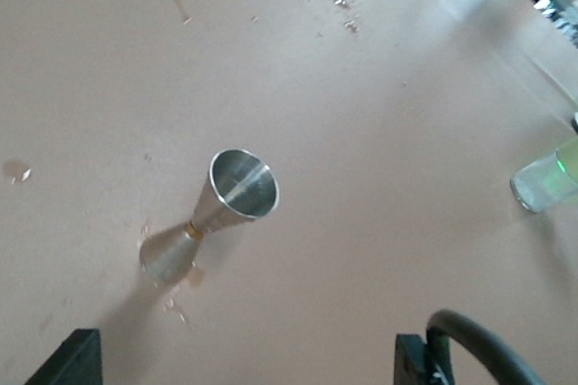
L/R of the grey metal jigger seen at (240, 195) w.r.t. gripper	left
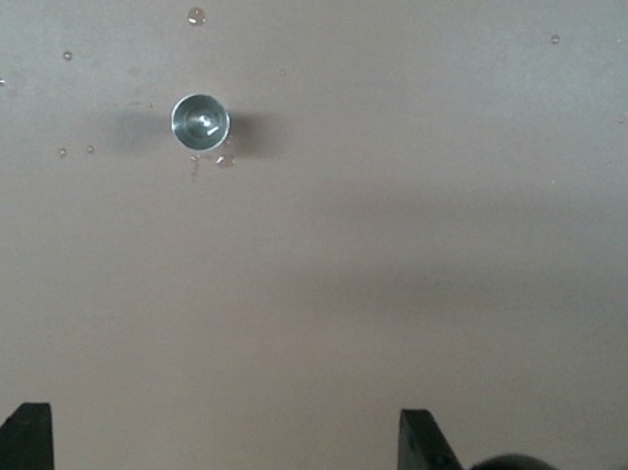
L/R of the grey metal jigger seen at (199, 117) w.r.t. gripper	left
